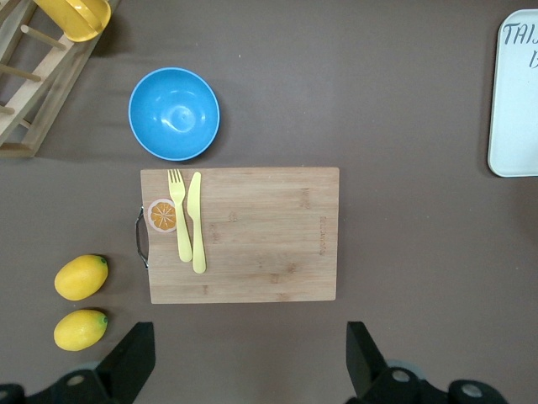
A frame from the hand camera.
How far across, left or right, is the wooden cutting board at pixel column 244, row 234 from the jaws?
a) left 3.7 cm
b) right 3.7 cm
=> a)
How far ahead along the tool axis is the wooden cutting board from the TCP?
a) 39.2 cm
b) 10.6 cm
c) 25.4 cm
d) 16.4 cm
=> a)
